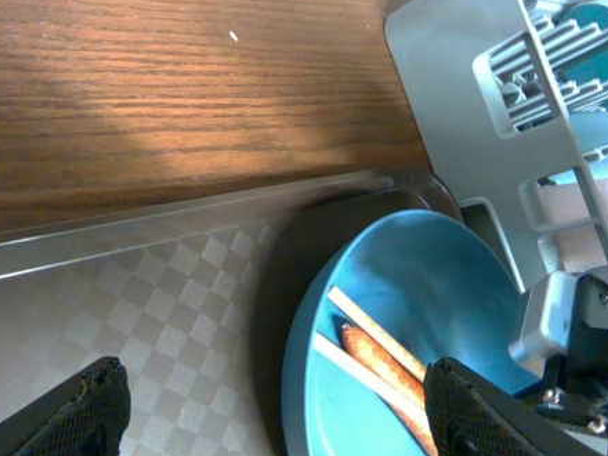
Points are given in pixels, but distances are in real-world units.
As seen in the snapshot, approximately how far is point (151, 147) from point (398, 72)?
9.13 inches

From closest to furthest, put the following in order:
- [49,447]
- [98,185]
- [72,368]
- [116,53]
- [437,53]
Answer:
1. [49,447]
2. [72,368]
3. [98,185]
4. [116,53]
5. [437,53]

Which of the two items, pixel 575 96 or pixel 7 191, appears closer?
pixel 7 191

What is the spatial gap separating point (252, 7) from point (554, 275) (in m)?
0.239

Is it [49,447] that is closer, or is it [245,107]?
[49,447]

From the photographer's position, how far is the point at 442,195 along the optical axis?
34.5 cm

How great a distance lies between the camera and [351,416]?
258mm

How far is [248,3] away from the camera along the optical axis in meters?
0.292

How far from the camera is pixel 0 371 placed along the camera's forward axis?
164mm

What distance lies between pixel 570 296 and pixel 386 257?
109mm

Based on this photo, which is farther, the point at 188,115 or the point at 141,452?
the point at 188,115

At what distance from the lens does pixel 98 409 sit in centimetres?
8.5

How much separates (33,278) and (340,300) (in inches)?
6.14

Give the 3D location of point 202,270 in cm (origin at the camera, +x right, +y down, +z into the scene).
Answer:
(-5.2, 2.1, 22.6)

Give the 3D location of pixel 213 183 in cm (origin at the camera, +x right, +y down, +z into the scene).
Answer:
(-5.0, -2.5, 24.6)

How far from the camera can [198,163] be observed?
24.2 centimetres

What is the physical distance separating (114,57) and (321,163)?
140mm

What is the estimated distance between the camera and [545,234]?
0.326 m

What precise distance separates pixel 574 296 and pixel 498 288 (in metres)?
0.113

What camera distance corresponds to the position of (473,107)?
1.102ft

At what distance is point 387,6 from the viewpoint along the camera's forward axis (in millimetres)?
390

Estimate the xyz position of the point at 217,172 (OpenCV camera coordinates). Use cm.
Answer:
(-4.9, -3.1, 24.8)

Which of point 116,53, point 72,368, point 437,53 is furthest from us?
point 437,53
